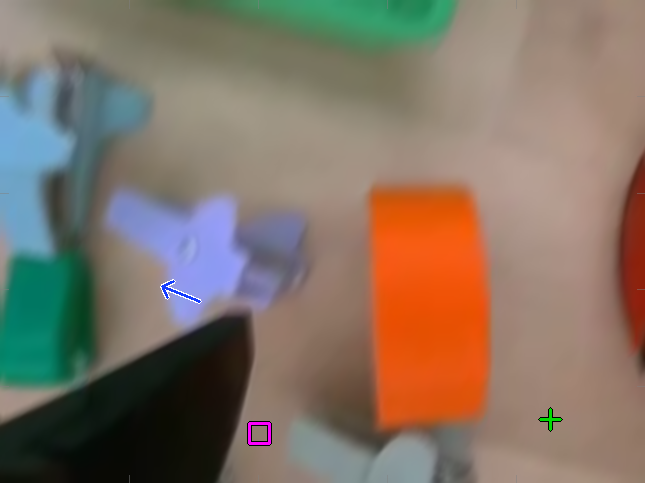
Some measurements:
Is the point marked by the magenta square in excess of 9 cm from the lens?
Yes

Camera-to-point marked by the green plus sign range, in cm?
Approx. 17.9 cm

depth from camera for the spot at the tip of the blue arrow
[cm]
Approx. 18.6 cm

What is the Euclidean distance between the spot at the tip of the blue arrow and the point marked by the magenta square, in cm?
Approx. 5.5 cm

